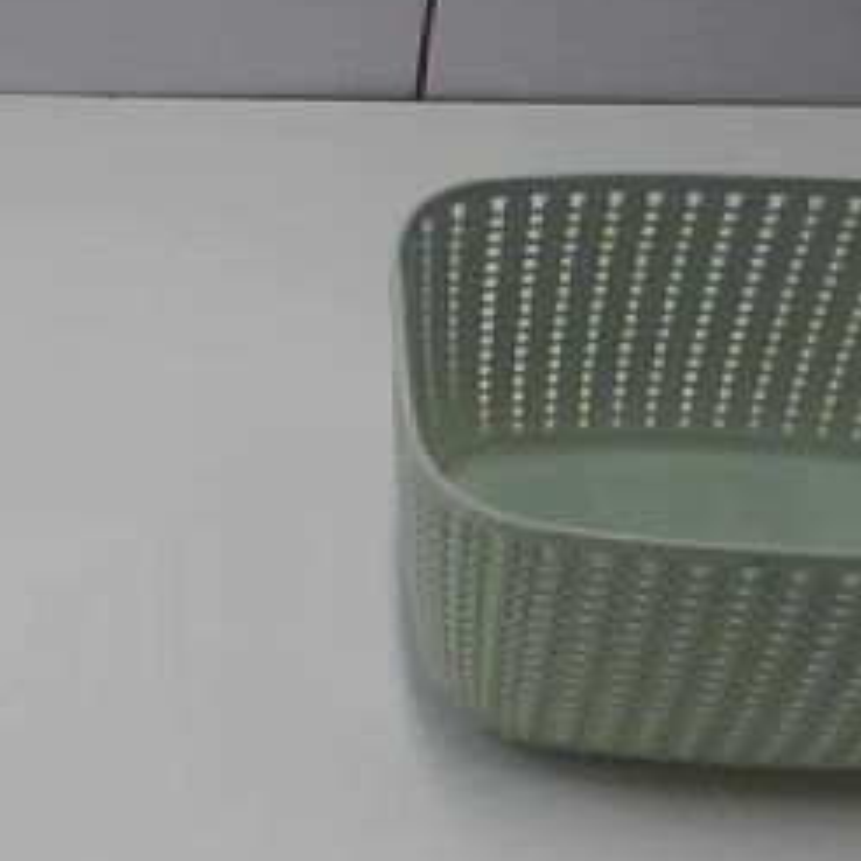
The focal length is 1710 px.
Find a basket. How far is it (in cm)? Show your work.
Location: (792, 470)
Edges: (848, 183), (848, 764)
Apparent span = 764 - 183 = 581 px
Physical span ~ 17.1 cm
Depth = focal length * physical span / apparent span = 1710 * 17.1 / 581 = 50.3 cm
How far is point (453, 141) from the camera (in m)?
0.69
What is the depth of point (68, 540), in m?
0.53
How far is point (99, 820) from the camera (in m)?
0.45
